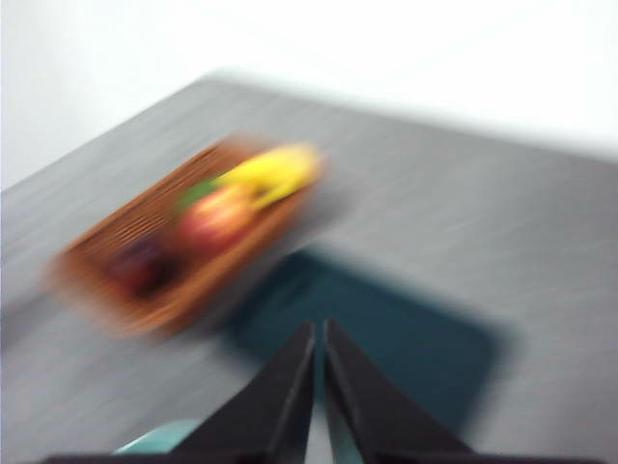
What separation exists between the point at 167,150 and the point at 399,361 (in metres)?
0.554

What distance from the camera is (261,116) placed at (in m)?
0.812

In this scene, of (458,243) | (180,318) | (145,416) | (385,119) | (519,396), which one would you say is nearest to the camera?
(519,396)

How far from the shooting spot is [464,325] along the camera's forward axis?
1.439ft

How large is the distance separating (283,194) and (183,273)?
0.154 meters

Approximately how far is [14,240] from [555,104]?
0.790 metres

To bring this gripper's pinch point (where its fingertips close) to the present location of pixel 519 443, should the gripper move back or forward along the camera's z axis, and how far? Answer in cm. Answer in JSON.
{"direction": "forward", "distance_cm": 23.3}

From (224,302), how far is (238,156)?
22.2 cm

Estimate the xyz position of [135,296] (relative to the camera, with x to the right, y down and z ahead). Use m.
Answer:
(-0.211, 0.077, 0.510)

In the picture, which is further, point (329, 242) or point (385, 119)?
point (385, 119)

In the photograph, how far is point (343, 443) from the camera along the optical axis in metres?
0.091

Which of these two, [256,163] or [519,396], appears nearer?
[519,396]

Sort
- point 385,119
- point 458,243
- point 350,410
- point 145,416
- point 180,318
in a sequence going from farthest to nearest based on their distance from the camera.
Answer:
point 385,119, point 458,243, point 180,318, point 145,416, point 350,410

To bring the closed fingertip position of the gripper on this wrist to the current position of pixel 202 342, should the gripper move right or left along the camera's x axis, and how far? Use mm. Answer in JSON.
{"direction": "left", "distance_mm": 122}

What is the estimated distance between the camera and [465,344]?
1.389 feet

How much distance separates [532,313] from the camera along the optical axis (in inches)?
17.47

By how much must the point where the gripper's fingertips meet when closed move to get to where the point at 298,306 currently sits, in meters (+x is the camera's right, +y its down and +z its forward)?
(-0.021, 0.055, 0.358)

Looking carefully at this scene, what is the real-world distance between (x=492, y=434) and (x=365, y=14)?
612 mm

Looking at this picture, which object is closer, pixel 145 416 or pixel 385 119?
pixel 145 416

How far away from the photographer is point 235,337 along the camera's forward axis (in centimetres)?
45.9

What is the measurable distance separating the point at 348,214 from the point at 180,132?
396 mm

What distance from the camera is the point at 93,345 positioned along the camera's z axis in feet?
1.561

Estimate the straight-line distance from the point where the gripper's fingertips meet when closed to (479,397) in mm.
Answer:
317

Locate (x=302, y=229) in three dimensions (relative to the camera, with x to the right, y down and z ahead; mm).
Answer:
(-19, -1, 576)

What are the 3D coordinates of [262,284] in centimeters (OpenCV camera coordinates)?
(-6.4, 6.3, 50.9)

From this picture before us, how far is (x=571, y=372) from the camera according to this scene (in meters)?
0.394

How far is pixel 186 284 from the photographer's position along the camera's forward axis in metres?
0.515
